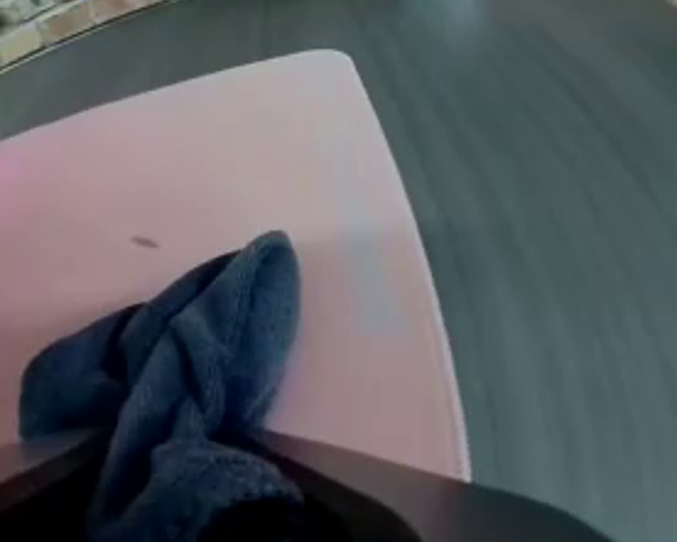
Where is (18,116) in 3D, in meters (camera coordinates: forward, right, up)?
(0.287, -0.347, 0.180)

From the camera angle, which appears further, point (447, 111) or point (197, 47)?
point (197, 47)

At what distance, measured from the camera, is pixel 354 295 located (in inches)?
5.87

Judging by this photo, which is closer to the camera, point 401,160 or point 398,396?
point 398,396

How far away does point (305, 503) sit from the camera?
77 millimetres

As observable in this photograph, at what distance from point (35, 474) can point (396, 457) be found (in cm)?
10.1

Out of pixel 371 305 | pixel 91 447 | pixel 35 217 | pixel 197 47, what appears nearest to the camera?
pixel 91 447

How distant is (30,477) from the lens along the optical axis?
0.167 feet

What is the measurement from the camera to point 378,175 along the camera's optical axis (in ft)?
0.602

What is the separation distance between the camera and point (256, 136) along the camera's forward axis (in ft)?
0.685

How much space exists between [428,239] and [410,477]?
0.335 feet

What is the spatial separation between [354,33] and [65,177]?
25.6cm

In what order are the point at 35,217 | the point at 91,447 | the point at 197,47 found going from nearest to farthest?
1. the point at 91,447
2. the point at 35,217
3. the point at 197,47

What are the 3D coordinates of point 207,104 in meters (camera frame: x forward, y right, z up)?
(0.236, -0.086, 0.119)

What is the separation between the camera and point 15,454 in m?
0.057

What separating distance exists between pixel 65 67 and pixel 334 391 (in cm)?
51.4

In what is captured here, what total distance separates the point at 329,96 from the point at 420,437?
19.3cm

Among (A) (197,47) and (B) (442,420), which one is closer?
(B) (442,420)

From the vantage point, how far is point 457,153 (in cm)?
19.1

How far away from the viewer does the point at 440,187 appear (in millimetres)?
179

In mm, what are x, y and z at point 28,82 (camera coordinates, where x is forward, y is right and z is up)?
(352, -413, 274)

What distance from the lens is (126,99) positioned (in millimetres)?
261

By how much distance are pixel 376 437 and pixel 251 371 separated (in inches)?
1.80
